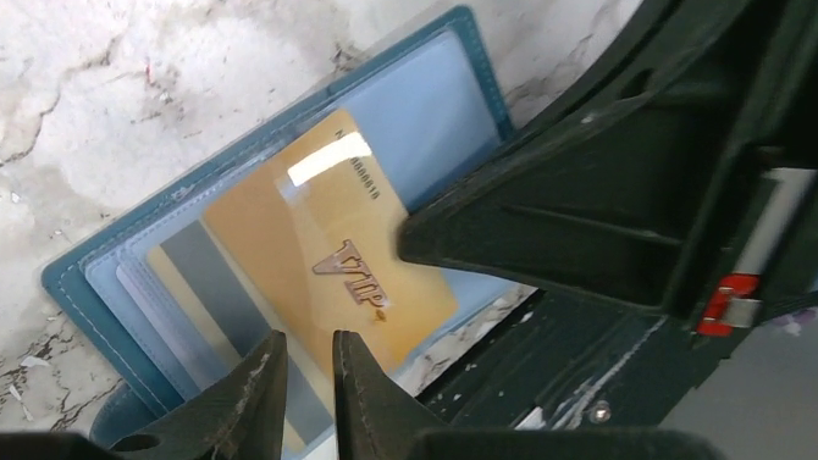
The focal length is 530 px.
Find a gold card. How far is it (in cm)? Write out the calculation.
Location: (302, 223)
Edges: (272, 308), (404, 210)
Span in the image = √((404 − 272)² + (308 − 210)²) = 164 px
Physical span ≈ 5.5 cm
Distance from the camera = focal length × physical span ÷ span in the image = 530 × 5.5 ÷ 164 = 17.8 cm
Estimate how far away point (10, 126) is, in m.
0.134
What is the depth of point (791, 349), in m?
0.347
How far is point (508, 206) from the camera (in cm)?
15.6
